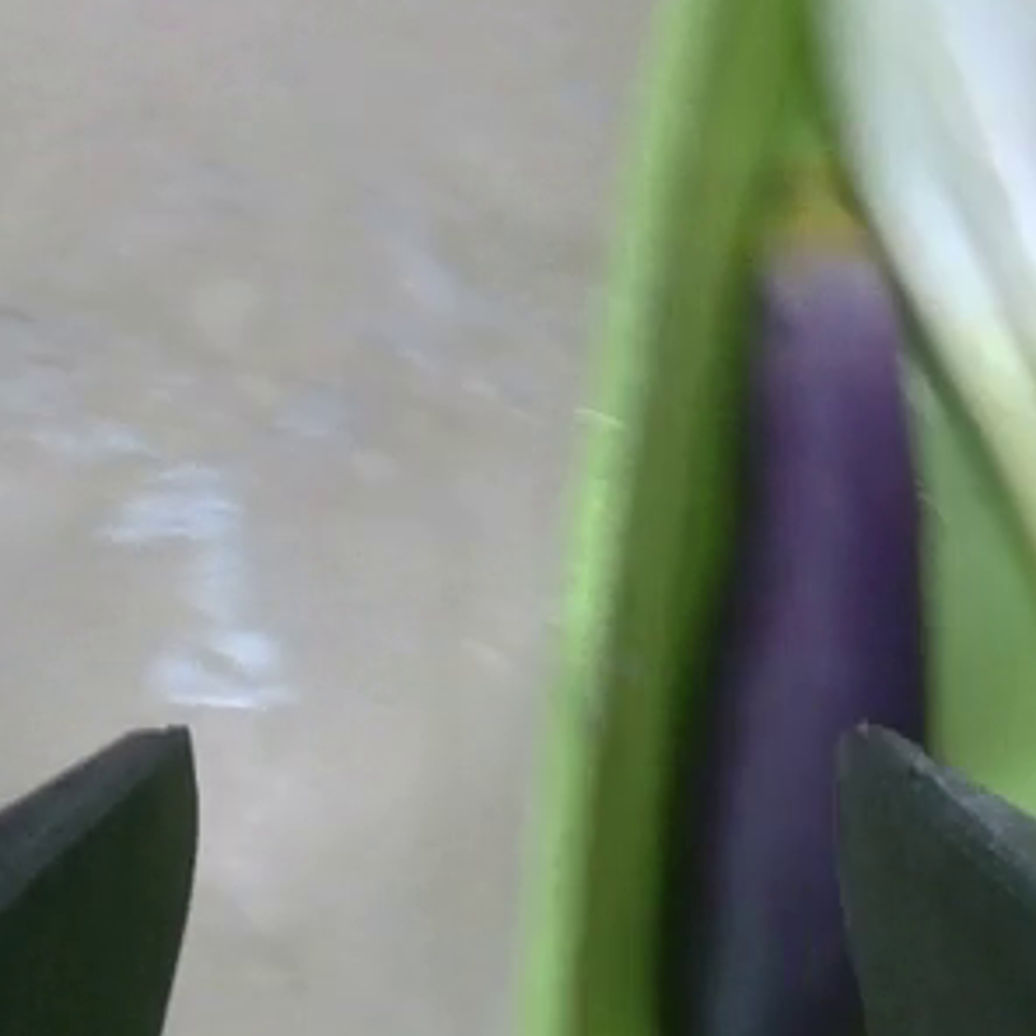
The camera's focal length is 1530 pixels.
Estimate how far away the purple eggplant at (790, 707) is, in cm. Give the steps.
Real span ≈ 4.0 cm
Endpoints: (711, 694), (918, 729)
Apparent span = √((918 - 711)² + (729 - 694)²) = 210 px
Distance = focal length · real span / apparent span = 1530 · 4.0 / 210 = 29.1 cm
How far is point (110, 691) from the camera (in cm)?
35.8
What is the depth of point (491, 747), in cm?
34.1
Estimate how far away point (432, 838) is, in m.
0.341
